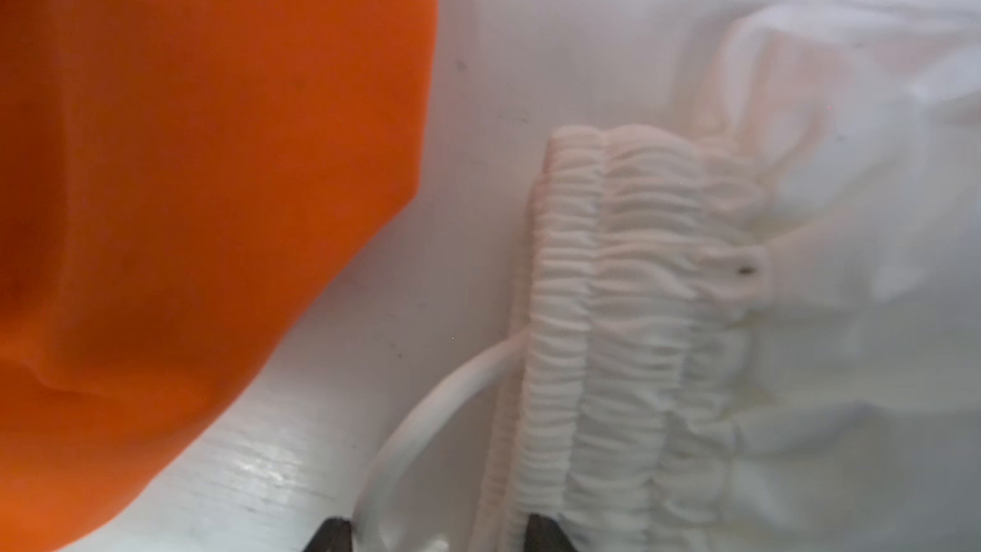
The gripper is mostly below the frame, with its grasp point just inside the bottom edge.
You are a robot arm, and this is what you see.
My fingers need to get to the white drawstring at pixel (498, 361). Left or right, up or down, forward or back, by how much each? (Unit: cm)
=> 1.5 right, then 3.1 up, then 2.2 forward
